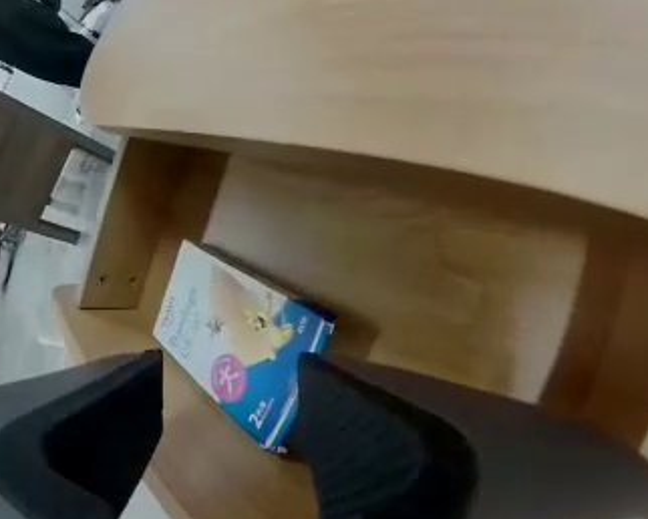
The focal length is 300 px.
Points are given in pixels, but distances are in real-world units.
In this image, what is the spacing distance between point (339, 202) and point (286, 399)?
11.3cm

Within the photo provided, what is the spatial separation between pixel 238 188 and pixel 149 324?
0.15 m

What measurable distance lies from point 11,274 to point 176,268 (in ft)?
8.28

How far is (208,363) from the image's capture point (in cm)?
18.7

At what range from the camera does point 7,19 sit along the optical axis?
548 mm

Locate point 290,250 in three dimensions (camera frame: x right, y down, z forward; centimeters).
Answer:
(-2.0, -0.5, 19.0)

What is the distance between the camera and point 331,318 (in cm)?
16.3

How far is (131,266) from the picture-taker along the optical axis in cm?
23.5

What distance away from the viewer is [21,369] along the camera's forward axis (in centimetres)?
113.9

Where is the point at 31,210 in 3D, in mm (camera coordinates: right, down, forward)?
(-1118, -154, 809)

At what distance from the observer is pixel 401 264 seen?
16.2 cm

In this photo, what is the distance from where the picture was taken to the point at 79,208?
44.11 inches

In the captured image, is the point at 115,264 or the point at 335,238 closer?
the point at 335,238

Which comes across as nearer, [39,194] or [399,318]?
[399,318]

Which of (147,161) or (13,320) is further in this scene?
(13,320)

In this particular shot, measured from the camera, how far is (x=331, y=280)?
178 millimetres

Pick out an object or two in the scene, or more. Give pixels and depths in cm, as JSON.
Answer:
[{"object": "box", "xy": [244, 338], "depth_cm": 17.9}]

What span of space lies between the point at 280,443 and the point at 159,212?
0.20 meters
